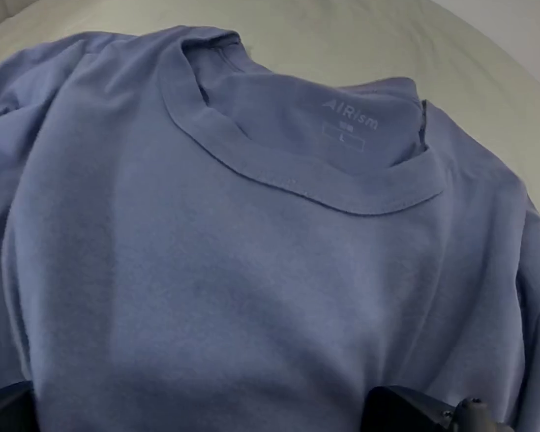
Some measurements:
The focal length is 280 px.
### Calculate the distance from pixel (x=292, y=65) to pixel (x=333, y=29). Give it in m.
About 0.105 metres.

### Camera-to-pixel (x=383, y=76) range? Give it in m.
About 0.207 metres.

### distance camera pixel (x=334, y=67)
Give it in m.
About 0.196 metres.

